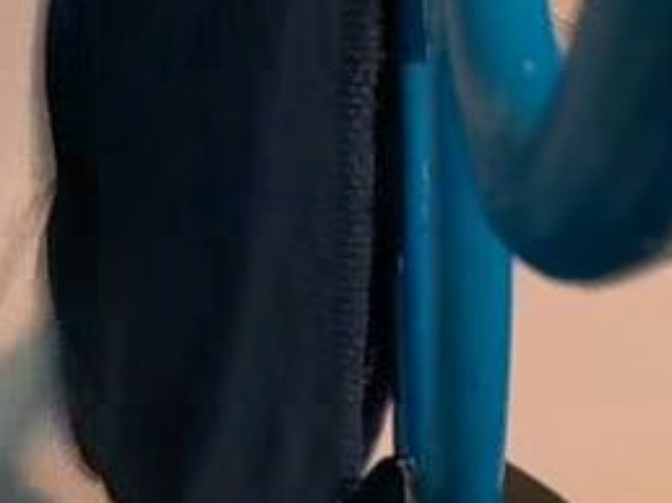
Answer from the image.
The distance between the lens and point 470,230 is 8cm.
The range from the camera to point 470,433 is 8cm.
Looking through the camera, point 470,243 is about 8cm away.
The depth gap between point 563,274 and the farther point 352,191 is 4cm.
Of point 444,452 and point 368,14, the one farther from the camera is point 368,14.
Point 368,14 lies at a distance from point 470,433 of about 4cm.
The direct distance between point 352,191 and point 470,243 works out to 3cm.
